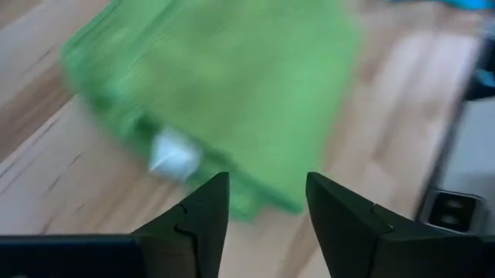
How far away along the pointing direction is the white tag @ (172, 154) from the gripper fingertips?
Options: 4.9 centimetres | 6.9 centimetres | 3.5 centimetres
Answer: 4.9 centimetres
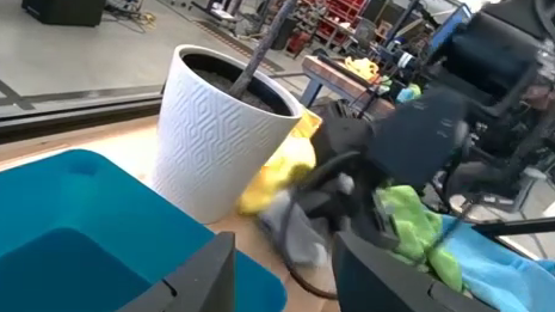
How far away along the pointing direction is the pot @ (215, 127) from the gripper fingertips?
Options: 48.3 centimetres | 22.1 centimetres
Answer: 22.1 centimetres
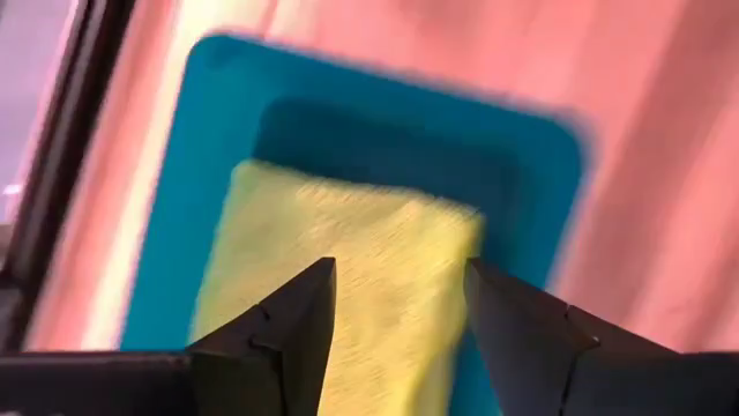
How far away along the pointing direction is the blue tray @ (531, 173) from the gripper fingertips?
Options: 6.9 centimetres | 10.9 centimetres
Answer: 10.9 centimetres
